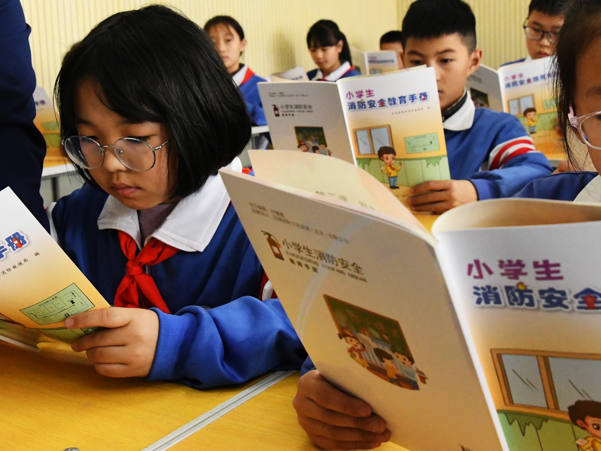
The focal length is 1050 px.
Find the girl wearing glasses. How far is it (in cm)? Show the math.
Pixel: (162, 208)
Edge pixels: (122, 14), (193, 386)
Size in pixels = sqrt((193 - 122)^2 + (386 - 14)^2) = 379 px
Real size ≈ 41.7 cm
Depth = focal length * real size / size in pixels = 1050 * 41.7 / 379 = 115.5 cm
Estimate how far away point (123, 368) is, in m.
0.976
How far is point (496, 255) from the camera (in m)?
0.654
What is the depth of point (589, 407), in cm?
68.2
